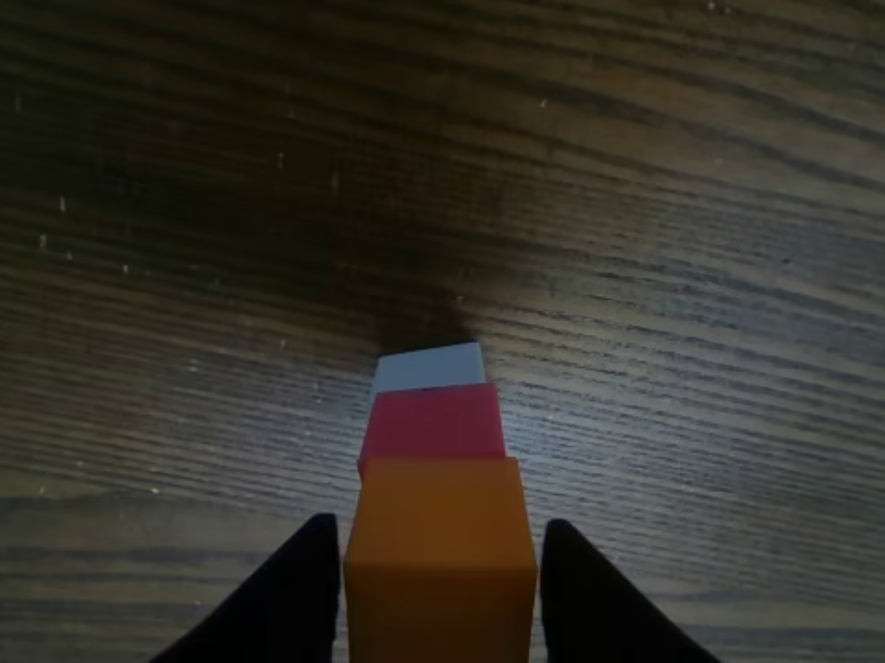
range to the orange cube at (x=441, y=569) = 8 centimeters.
